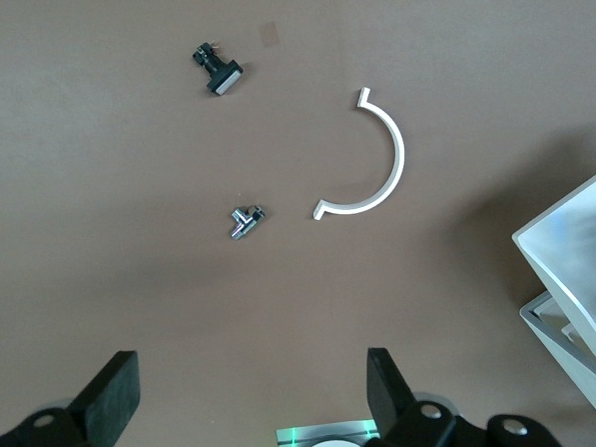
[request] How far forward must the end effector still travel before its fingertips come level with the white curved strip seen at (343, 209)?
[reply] About 401 millimetres
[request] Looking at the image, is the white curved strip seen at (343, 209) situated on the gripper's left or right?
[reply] Right
